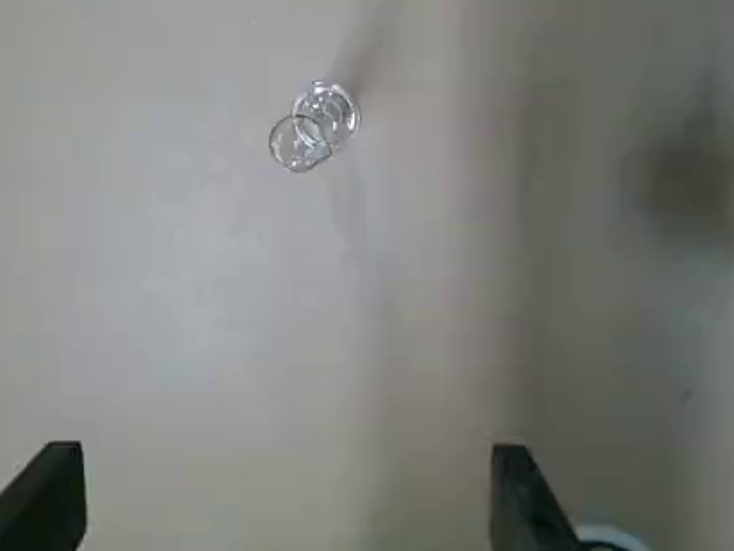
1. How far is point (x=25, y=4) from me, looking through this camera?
555 mm
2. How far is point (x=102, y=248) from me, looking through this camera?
617 mm
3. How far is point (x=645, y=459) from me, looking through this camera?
680 mm
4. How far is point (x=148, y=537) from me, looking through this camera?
702 mm
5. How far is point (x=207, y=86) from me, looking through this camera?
577 mm
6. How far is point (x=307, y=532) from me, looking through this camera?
701 mm
